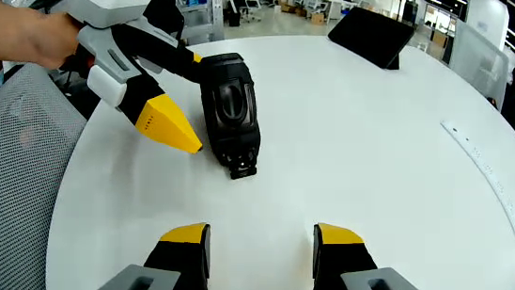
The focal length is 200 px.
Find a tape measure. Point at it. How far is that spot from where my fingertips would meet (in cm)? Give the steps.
Where the fingertips would meet: at (268, 217), depth: about 12.5 cm
Tape measure: at (231, 111), depth: about 17.6 cm
Forward = object depth - fingertip depth = 17.6 - 12.5 = 5.1 cm
Right of the fingertips: about -3.2 cm
Down from the fingertips: about -7.5 cm
Straight-line distance = sqrt(forward^2 + right^2 + down^2) = sqrt(5.1^2 + (-3.2)^2 + (-7.5)^2) = 9.6 cm
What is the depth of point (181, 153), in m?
0.21
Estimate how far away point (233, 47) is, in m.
0.51
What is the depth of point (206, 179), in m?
0.19
